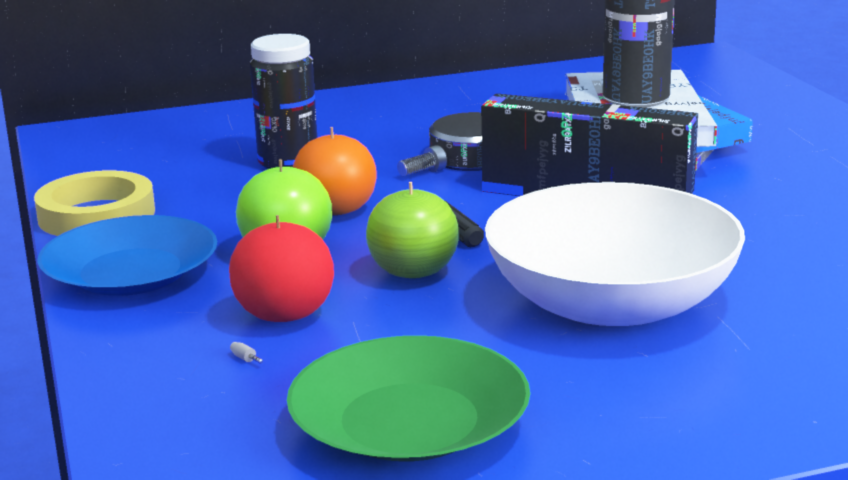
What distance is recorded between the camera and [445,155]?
1.364 metres

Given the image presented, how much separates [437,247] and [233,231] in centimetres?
22.5

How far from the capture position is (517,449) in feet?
2.977

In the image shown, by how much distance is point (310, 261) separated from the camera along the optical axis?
1.050 meters

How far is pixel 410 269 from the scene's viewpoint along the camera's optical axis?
1.122 metres

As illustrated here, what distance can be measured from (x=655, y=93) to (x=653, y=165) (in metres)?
0.132

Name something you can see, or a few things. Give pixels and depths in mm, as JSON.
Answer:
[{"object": "bowl", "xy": [614, 250], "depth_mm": 1157}]

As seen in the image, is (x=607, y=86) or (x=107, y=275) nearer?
(x=107, y=275)

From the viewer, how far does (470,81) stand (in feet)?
5.391

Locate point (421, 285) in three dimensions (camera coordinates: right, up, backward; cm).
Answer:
(-0.2, -3.7, -113.8)

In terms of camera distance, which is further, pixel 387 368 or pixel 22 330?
pixel 22 330

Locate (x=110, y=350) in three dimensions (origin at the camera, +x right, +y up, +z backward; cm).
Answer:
(-23.4, -8.3, -104.9)

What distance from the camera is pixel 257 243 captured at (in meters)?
1.052

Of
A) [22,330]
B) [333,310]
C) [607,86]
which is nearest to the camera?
[333,310]

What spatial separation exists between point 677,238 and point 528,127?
20.3 cm

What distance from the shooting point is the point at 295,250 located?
3.437 ft

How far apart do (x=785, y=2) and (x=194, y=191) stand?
4.647m

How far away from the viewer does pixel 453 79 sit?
1652mm
